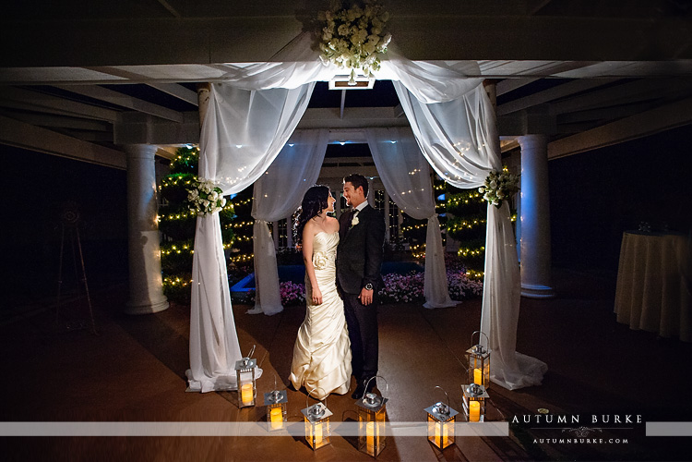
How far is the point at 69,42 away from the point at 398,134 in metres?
4.39

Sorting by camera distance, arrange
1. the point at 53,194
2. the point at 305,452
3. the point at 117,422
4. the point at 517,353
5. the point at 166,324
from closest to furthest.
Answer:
the point at 305,452
the point at 117,422
the point at 517,353
the point at 166,324
the point at 53,194

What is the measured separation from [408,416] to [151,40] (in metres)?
3.79

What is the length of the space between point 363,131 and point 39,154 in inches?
246

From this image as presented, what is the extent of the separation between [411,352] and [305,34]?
10.9ft

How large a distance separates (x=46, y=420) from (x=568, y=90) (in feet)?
22.4

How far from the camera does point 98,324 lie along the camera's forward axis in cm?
530

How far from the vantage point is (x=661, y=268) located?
3832 mm

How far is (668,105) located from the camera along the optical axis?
5457 millimetres

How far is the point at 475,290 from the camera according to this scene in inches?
250

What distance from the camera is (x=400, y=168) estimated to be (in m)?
5.76

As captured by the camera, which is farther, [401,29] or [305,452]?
[401,29]

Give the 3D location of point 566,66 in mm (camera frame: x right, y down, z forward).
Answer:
(2014, -1507, 3123)

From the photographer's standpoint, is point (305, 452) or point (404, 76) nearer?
point (305, 452)

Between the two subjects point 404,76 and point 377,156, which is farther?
point 377,156

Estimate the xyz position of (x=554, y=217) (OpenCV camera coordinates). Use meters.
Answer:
(5.50, -0.35, 9.02)

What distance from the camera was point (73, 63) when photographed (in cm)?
296

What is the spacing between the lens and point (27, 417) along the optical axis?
2828mm

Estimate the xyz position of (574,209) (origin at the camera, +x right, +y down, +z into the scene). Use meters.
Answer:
(5.58, -0.53, 8.34)

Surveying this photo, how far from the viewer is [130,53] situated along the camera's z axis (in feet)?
9.78

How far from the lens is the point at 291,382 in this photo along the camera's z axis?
317cm

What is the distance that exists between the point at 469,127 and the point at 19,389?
4.98 metres

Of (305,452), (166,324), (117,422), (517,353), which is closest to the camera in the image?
(305,452)
